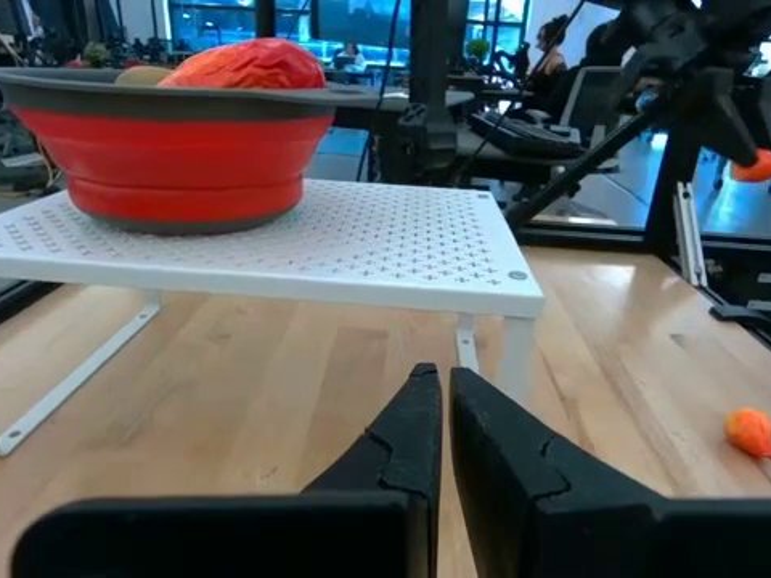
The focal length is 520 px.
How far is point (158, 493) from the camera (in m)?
0.30
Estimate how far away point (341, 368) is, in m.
0.43
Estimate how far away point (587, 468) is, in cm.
6.4
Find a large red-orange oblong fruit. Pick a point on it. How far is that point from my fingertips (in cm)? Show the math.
Where the fingertips would meet: pixel (441, 384), depth ≈ 11.0 cm
Large red-orange oblong fruit: pixel (265, 63), depth ≈ 28.3 cm
Ahead = object depth - fingertip depth = 28.3 - 11.0 = 17.3 cm
Right of the fingertips ≈ -8.0 cm
Down from the fingertips ≈ -14.5 cm
Total distance = sqrt(ahead^2 + right^2 + down^2) = sqrt(17.3^2 + (-8.0)^2 + (-14.5)^2) = 23.9 cm
